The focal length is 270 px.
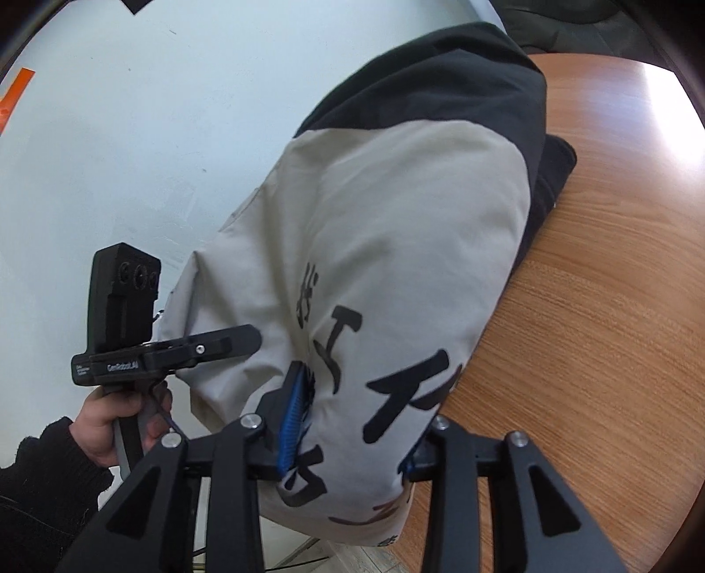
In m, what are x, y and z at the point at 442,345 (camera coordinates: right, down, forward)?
(0.024, 0.011, 0.061)

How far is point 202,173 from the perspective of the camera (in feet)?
0.937

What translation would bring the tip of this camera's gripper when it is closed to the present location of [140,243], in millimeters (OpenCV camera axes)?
(-257, -109, 138)

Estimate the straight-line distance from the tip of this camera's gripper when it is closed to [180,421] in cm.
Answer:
40.1

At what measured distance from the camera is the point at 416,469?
66 millimetres

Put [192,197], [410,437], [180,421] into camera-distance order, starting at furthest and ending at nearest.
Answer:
[180,421] > [192,197] > [410,437]

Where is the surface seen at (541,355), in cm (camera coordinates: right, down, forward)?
(13.7, 3.8, 14.9)

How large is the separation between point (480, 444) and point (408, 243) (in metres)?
0.068

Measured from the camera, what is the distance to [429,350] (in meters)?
0.061

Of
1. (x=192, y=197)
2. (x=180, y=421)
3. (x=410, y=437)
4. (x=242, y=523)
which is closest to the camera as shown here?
(x=242, y=523)

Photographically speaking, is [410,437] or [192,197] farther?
[192,197]

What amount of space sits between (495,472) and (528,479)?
1.8cm

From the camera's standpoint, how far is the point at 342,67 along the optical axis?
0.321m

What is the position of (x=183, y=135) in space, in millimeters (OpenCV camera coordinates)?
(-201, -208, 252)

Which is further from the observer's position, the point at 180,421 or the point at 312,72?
the point at 180,421

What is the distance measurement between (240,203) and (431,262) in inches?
13.00

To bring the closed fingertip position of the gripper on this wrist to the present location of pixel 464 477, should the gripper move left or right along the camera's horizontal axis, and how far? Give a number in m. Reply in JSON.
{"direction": "right", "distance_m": 0.030}

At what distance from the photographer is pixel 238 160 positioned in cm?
30.6

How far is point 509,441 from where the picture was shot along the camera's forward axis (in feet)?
0.215

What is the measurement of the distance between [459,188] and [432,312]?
0.032 metres

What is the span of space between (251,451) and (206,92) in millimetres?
391

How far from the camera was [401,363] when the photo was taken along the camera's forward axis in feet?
0.207

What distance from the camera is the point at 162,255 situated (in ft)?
0.951

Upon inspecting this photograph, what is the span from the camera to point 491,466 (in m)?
0.065

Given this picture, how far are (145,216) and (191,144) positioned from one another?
0.352 ft

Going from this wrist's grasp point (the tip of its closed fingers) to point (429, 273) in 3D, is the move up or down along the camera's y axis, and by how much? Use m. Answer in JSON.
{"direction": "up", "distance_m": 0.043}

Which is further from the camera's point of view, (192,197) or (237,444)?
(192,197)
